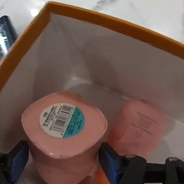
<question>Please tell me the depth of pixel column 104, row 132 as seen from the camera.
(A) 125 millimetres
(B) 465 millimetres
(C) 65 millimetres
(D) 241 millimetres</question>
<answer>A</answer>
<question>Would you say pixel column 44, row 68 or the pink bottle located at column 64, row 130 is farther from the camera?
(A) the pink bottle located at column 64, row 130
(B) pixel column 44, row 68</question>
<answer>B</answer>
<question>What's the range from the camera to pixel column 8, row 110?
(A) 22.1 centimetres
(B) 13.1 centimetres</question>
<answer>B</answer>
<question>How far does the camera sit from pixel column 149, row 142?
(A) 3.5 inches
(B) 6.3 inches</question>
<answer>B</answer>
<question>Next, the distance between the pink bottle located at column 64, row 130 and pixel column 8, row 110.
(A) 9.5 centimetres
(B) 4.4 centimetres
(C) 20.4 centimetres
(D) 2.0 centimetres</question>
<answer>B</answer>
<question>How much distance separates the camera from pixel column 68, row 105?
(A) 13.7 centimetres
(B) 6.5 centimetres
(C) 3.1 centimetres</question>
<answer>A</answer>
